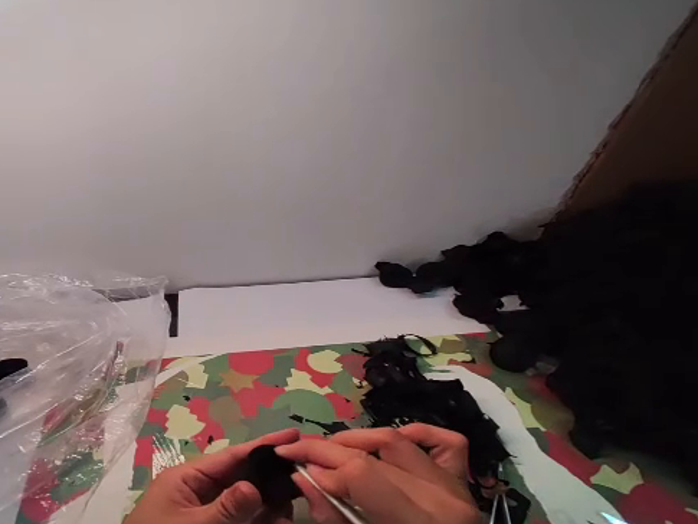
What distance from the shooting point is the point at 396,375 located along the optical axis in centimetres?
43.7

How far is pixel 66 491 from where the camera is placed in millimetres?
298

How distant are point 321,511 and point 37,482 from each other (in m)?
0.24

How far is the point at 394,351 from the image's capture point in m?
0.48

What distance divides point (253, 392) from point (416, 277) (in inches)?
11.18

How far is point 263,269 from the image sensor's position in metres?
0.57

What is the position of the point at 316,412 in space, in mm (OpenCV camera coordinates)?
(-30, 182, 409)

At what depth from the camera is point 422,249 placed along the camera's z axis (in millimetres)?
614

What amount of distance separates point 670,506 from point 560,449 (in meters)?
0.07

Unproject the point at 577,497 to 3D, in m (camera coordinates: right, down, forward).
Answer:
(0.160, 0.232, 0.386)

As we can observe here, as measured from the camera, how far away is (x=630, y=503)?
1.287 ft

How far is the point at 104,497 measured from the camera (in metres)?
0.30

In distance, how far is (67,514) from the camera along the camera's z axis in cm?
28.3

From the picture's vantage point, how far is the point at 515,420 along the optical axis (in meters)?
0.44

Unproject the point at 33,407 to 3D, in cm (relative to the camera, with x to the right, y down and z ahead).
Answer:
(-26.6, 16.9, 32.6)
